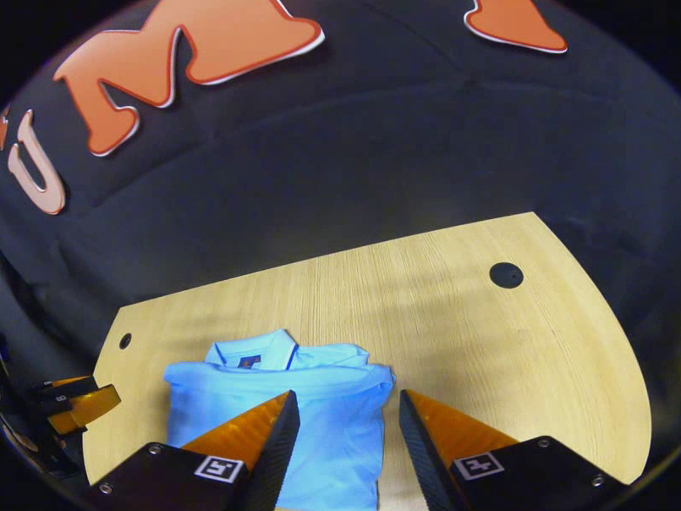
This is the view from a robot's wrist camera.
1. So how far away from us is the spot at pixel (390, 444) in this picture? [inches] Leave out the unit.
8.4
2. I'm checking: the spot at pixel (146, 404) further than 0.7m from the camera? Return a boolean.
False
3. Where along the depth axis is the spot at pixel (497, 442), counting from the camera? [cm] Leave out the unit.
6.7
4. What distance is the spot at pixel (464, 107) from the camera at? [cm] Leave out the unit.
25.4
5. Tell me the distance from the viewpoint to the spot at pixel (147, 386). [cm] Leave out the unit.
35.4
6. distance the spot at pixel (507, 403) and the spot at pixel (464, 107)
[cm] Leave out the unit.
38.1
